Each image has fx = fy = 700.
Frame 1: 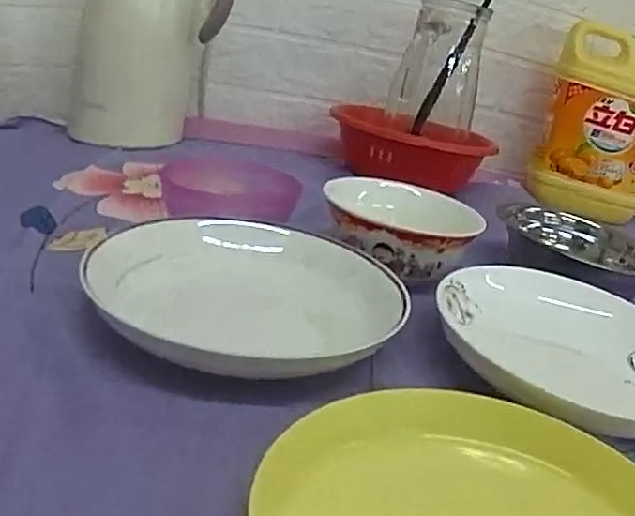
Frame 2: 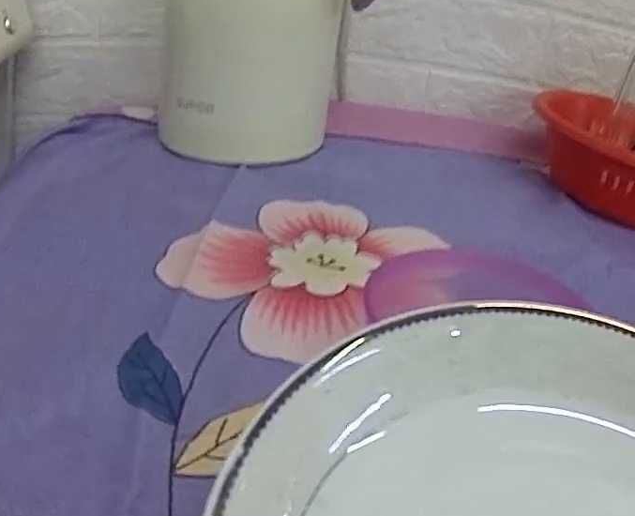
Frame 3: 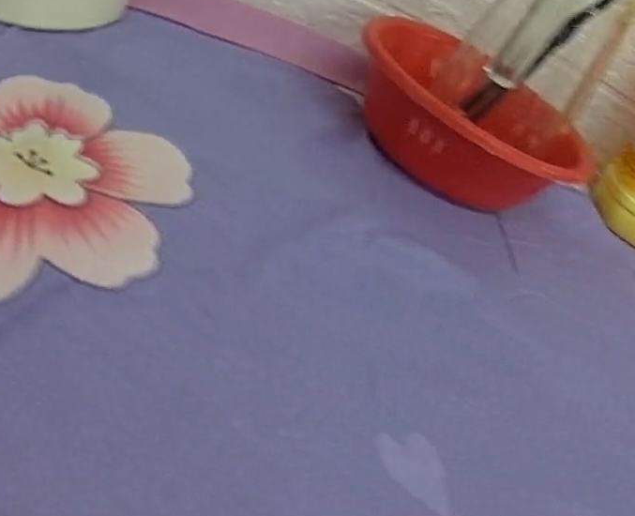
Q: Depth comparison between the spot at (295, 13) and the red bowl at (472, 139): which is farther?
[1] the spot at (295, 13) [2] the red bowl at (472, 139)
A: 1
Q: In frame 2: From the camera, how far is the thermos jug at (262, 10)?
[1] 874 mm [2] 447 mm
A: 2
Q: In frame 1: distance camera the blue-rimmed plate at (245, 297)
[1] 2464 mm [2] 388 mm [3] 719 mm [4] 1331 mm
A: 2
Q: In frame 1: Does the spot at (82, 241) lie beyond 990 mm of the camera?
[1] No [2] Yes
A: 1
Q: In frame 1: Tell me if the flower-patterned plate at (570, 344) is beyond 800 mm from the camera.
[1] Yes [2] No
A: 2
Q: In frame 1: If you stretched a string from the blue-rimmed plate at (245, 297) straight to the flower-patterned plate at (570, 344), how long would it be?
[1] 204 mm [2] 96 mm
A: 1
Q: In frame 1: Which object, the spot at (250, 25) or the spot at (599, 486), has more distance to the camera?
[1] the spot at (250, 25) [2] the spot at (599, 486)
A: 1
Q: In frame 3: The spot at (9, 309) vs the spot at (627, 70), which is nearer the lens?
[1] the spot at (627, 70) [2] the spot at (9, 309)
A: 2
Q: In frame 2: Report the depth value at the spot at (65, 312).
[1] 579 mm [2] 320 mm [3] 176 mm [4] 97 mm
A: 2
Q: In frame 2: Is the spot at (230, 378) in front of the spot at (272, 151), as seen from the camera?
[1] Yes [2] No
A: 1
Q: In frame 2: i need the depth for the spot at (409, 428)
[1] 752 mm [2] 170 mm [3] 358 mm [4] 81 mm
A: 2
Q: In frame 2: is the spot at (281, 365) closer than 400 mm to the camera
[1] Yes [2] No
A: 1
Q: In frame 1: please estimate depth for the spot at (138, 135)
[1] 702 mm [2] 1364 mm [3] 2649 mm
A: 1
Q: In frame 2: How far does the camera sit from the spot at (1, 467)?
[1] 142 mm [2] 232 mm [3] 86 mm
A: 2
